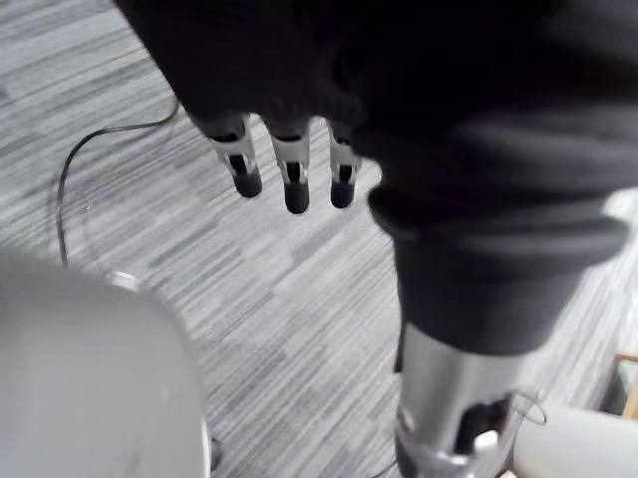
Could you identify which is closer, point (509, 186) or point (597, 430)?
point (509, 186)

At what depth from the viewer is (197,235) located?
0.545 m

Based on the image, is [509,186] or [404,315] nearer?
[509,186]

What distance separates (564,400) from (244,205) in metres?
1.387

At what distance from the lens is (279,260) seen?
626 mm

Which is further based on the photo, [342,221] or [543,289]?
[342,221]

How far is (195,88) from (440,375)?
116 mm

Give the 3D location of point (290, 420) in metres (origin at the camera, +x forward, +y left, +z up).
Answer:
(0.644, 0.078, -0.358)

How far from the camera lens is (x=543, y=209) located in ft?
0.236

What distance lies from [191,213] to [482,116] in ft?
1.806

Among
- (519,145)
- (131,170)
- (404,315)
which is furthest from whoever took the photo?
(131,170)

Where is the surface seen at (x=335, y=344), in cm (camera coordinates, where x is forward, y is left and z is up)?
(69.5, -1.8, -21.3)

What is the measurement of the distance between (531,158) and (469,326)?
0.051 m

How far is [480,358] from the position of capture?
98 millimetres

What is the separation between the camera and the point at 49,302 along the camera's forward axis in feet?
0.659

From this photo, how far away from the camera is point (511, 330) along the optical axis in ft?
0.295

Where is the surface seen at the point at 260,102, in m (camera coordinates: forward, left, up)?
(0.080, 0.018, 0.039)

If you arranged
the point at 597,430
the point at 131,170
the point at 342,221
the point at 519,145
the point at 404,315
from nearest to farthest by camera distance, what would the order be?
the point at 519,145
the point at 404,315
the point at 131,170
the point at 342,221
the point at 597,430

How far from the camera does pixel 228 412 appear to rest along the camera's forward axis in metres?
0.583

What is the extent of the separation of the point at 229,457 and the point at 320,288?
0.366 m

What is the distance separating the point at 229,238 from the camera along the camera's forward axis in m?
0.573

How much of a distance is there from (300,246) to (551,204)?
1.929 ft

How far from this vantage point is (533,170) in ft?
0.213
